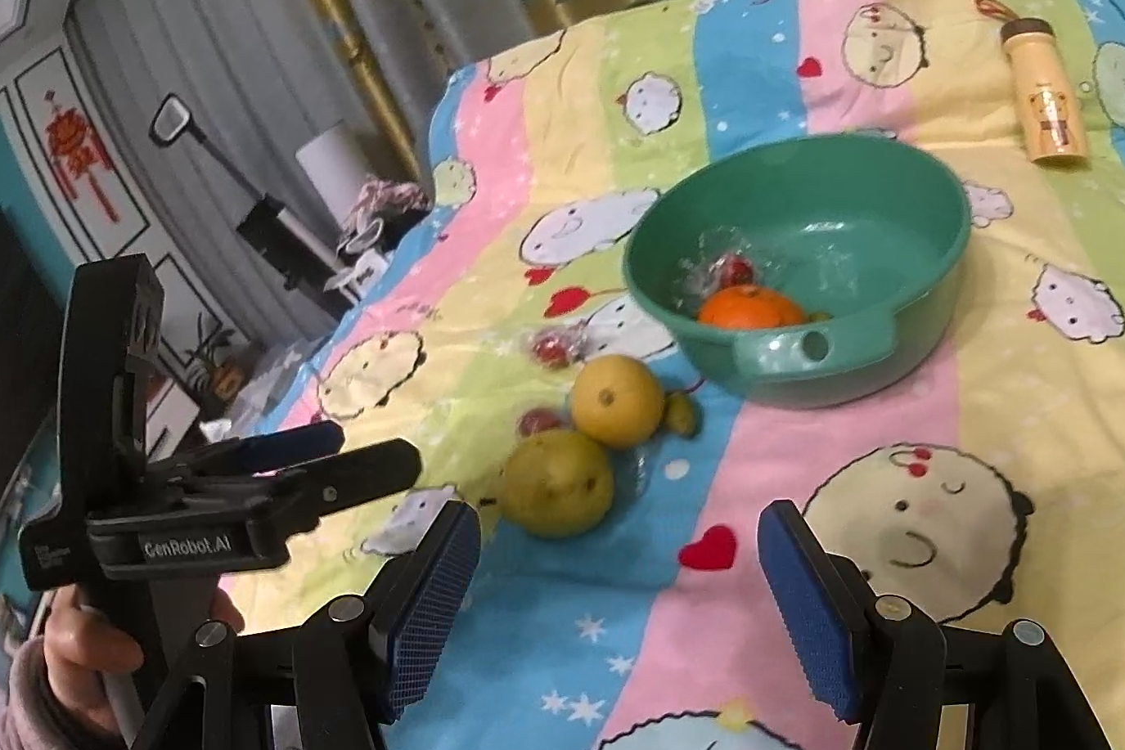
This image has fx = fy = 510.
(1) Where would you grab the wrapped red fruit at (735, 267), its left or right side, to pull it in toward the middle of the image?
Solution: left
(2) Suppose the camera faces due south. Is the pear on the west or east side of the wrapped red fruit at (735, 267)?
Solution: east
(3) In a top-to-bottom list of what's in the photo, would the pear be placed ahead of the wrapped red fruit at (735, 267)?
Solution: no
